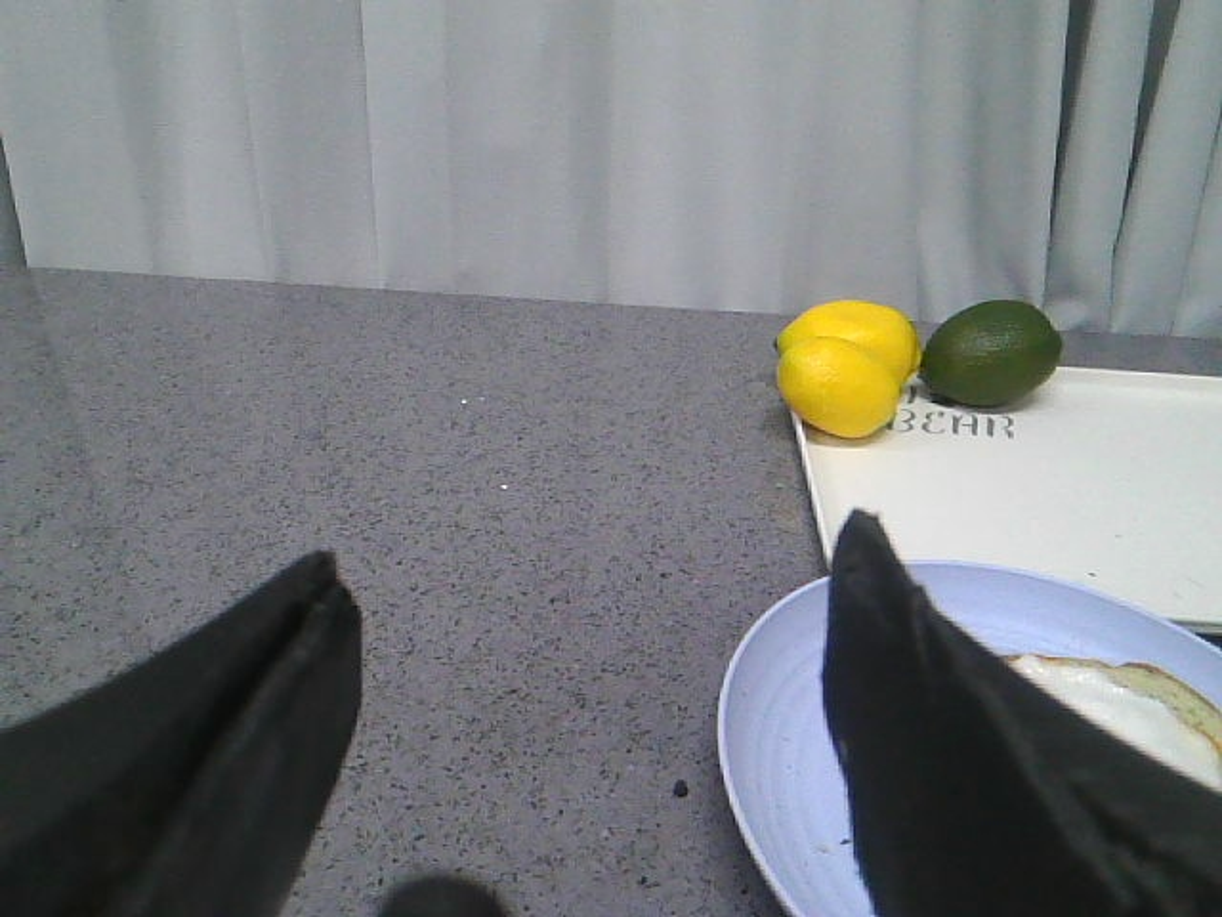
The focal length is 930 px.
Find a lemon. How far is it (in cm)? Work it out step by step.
Pixel: (837, 386)
Endpoints: (779, 357), (892, 413)
Apparent span = sqrt((892 - 779)**2 + (413 - 357)**2) = 126 px
Real span ~ 7.4 cm
Distance from the camera = focal length * real span / apparent span = 930 * 7.4 / 126 = 54.6 cm
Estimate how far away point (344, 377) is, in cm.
62.6
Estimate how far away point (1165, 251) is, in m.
0.718
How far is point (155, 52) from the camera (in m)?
0.686
